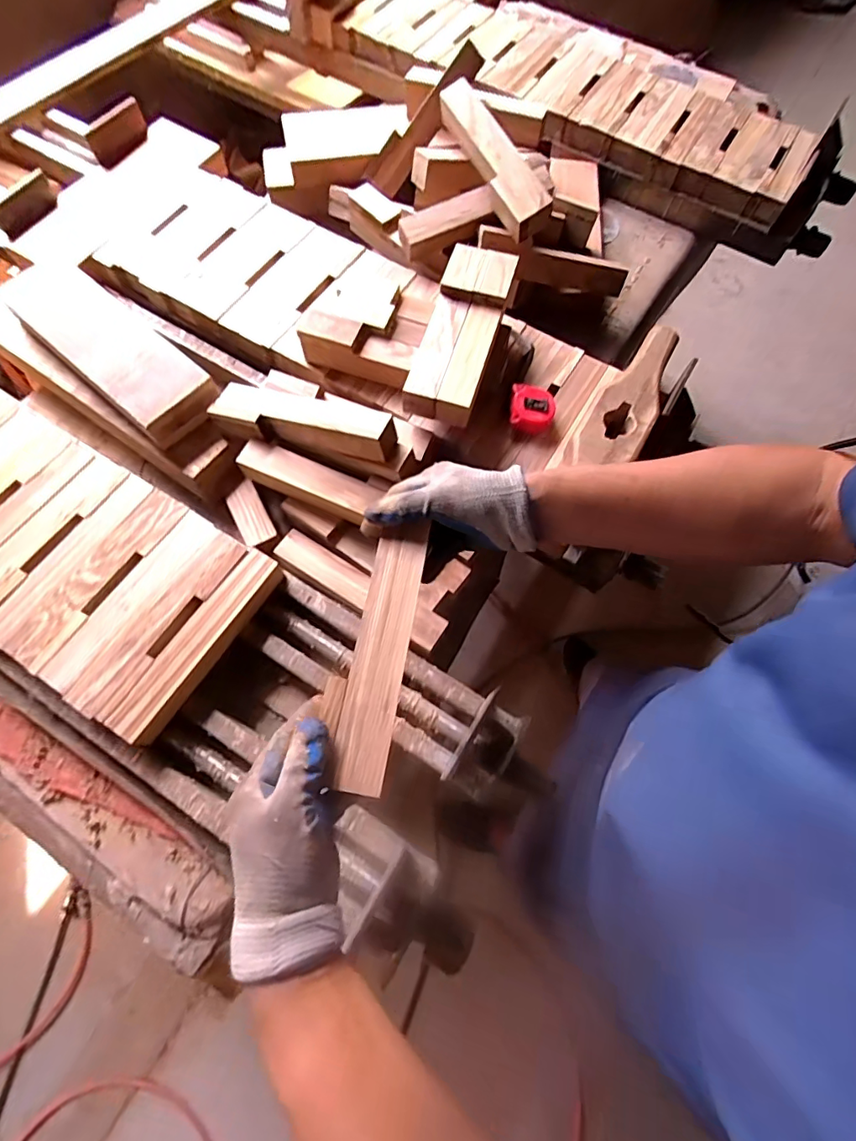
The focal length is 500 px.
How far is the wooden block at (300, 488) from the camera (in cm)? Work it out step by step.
Opposite edges: (240, 452), (368, 507)
Real span ≈ 19.0 cm
Span in pixels = √((368 − 240)² + (507 − 452)²) = 139 px
Depth = focal length × real span / span in pixels = 500 × 19.0 / 139 = 68.3 cm
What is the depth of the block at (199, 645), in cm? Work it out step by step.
Opposite edges: (273, 560), (121, 738)
Real span ≈ 27.7 cm
Span in pixels = √((273 − 121)² + (738 − 560)²) = 234 px
Depth = focal length × real span / span in pixels = 500 × 27.7 / 234 = 59.2 cm
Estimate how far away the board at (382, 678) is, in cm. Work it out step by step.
Opposite edges: (396, 528), (345, 794)
Real span ≈ 22.1 cm
Span in pixels = √((396 − 345)² + (794 − 528)²) = 271 px
Depth = focal length × real span / span in pixels = 500 × 22.1 / 271 = 40.8 cm
